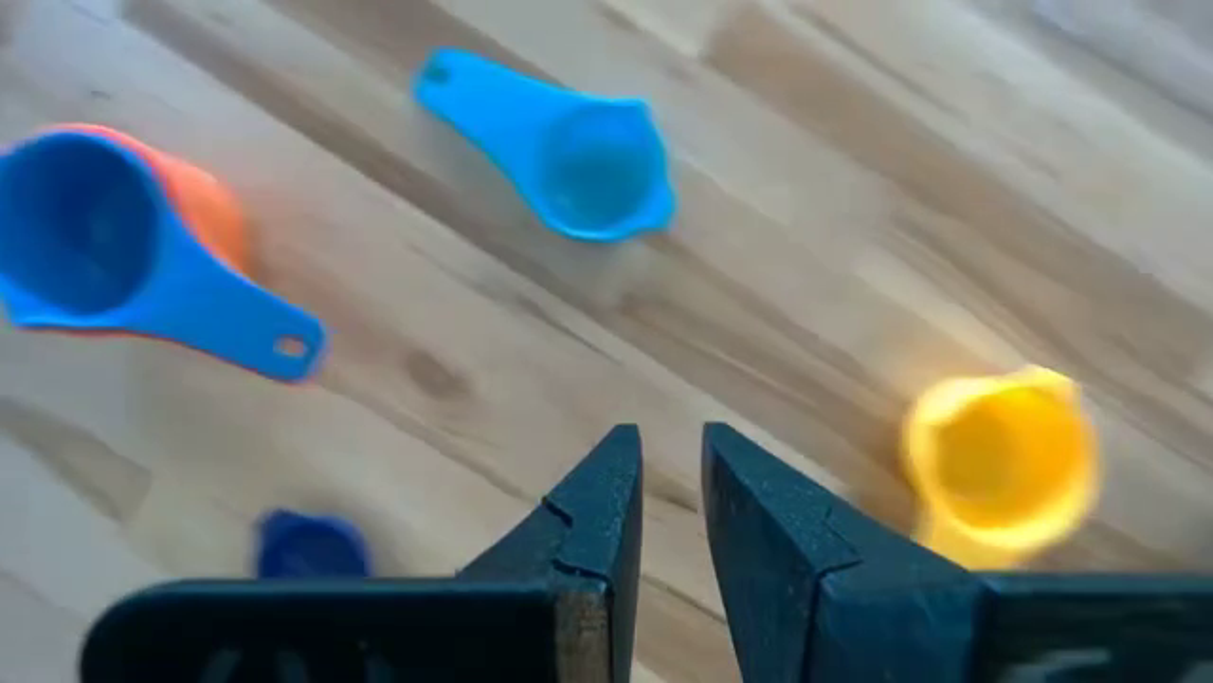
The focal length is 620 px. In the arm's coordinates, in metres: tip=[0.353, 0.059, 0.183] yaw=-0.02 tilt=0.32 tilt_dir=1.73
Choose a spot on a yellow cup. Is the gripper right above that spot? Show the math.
Yellow cup: pixel (999, 456)
Where the gripper would land: (664, 365)
Error right in the picture ≈ 0.164 m
Error up in the picture ≈ -0.045 m
Picture right, in the arm's axes = (cos(yaw), sin(yaw)) = (cos(-0.02), sin(-0.02)) = (1.000, -0.020)
Picture up, in the arm's axes = (-sin(yaw), cos(yaw)) = (0.020, 1.000)
Move = error right · picture right + error up · picture up = 0.164 · (1.000, -0.020) + (-0.045) · (0.020, 1.000) = (0.163, -0.048) m
New position = tip + move = (0.353, 0.059) + (0.163, -0.048) = (0.516, 0.011) m
Length of the move = √(0.163² + (-0.048)²) = 0.170 m
Lined up (within 0.02 m)? 0.170 ≥ 0.02, so no
